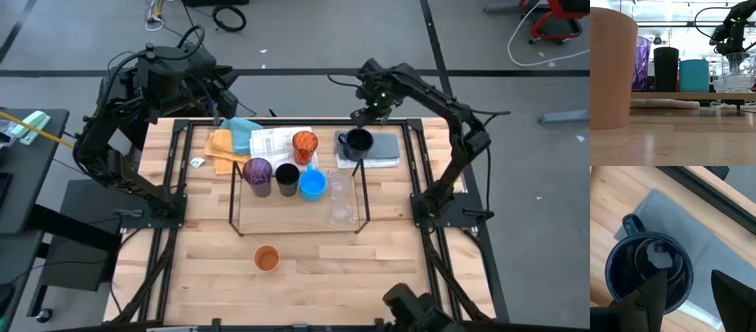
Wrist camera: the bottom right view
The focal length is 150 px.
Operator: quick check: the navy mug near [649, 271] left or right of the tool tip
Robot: left
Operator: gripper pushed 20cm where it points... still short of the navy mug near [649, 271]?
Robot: no
